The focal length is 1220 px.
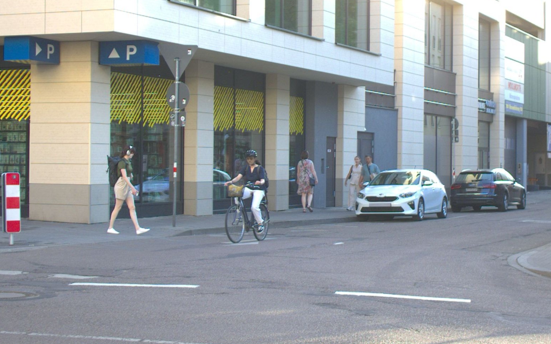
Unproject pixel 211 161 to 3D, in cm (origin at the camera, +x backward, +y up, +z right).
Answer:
(-2992, 27, -156)

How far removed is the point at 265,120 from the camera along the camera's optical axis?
111 ft

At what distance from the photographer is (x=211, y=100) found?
97.8ft

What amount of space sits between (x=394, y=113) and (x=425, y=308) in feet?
97.0

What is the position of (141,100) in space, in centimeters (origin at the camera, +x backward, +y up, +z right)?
(-2750, 162, -304)

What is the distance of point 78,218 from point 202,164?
4.97 m

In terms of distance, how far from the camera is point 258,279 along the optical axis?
53.9 ft

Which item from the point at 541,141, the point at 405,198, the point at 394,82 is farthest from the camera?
the point at 541,141

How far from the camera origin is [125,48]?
83.0 ft

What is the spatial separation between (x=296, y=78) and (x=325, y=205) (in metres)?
5.22

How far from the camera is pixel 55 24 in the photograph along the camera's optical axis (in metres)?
24.2

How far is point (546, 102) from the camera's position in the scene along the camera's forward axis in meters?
66.0

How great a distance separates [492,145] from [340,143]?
21653 mm

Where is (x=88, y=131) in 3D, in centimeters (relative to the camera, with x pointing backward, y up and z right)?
(-2544, 84, -392)

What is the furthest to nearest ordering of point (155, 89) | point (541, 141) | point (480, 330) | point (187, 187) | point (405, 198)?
point (541, 141), point (405, 198), point (187, 187), point (155, 89), point (480, 330)

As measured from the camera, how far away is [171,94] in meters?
28.8

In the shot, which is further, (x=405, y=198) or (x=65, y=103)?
(x=405, y=198)

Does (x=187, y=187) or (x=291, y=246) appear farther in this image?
(x=187, y=187)

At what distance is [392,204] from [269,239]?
1013 cm

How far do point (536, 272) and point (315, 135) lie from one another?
59.6ft

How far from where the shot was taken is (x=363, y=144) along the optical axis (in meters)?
39.3

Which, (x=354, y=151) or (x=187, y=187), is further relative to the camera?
(x=354, y=151)

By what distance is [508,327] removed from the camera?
475 inches
